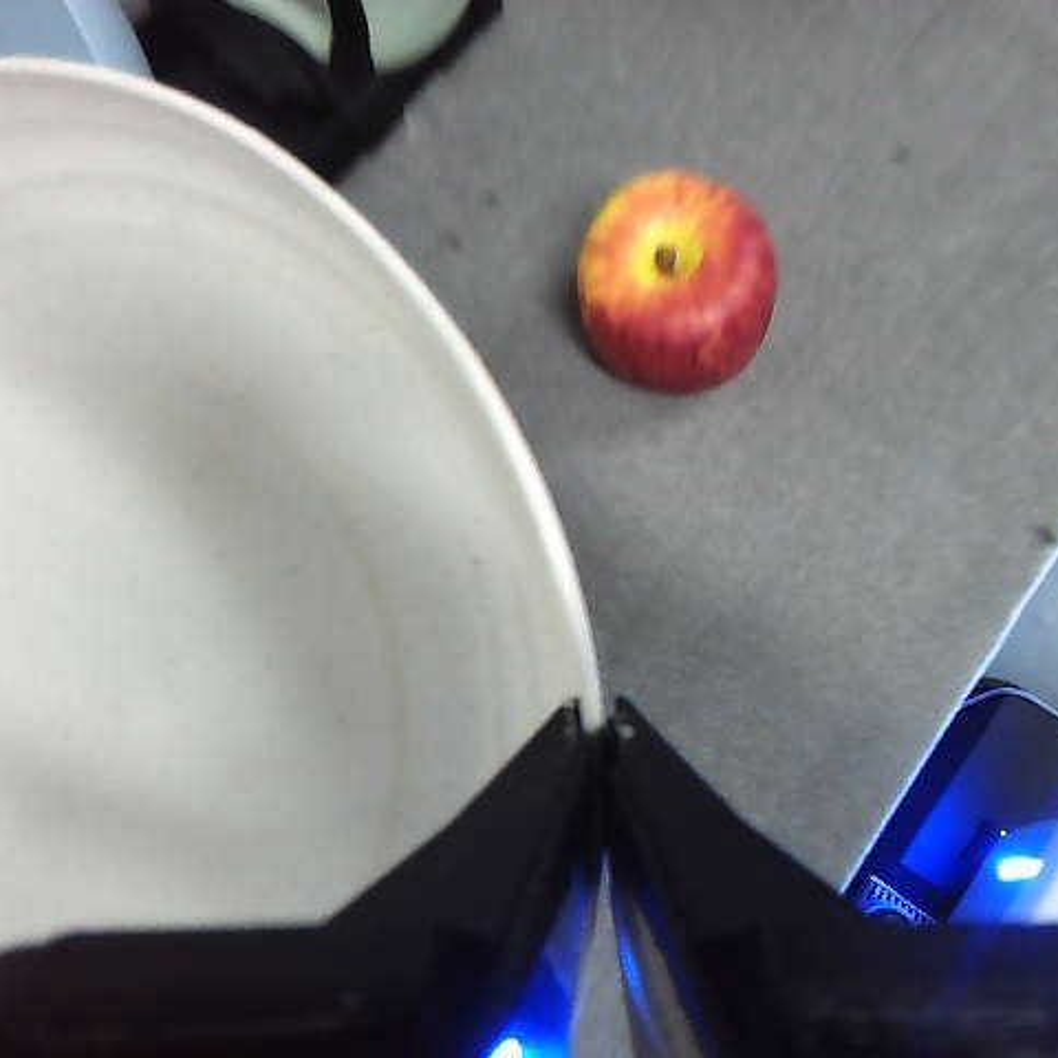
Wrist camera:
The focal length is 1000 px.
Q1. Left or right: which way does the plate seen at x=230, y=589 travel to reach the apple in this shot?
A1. right

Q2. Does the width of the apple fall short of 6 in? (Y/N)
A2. Y

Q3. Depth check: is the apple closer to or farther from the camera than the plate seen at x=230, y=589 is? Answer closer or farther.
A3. farther

